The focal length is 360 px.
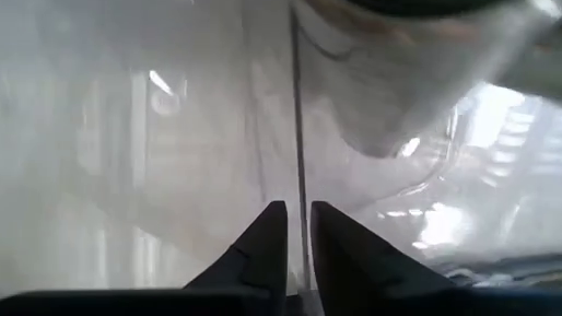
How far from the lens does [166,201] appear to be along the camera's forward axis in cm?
22.0

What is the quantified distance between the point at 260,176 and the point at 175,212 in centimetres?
6.0

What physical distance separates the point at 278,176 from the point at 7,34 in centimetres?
16.2

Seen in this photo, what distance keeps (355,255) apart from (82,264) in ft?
0.688

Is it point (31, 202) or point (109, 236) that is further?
point (109, 236)

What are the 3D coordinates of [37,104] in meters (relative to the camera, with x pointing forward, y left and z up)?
(0.168, 0.119, 0.026)

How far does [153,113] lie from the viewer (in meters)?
0.191

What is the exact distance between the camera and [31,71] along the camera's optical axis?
16.0 cm

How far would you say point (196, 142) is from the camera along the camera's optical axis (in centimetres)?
20.8

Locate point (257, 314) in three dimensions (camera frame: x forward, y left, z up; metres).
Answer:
(0.042, 0.003, -0.019)

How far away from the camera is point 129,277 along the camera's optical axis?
238 millimetres

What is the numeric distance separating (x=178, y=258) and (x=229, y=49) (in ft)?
0.481

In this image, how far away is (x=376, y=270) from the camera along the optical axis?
6.5cm

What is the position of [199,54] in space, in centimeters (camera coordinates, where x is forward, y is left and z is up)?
(18.5, 4.3, 5.5)

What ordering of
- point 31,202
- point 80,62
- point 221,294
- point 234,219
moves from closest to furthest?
1. point 221,294
2. point 80,62
3. point 31,202
4. point 234,219

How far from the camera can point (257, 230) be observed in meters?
0.083

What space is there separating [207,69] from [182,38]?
0.020 metres

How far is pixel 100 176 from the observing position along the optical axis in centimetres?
19.7

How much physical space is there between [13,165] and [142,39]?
0.094 m

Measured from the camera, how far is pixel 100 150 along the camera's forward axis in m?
0.189

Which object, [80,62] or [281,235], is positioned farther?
[80,62]

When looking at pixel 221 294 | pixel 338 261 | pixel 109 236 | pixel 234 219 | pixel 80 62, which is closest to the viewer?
pixel 221 294

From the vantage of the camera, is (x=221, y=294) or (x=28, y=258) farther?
(x=28, y=258)
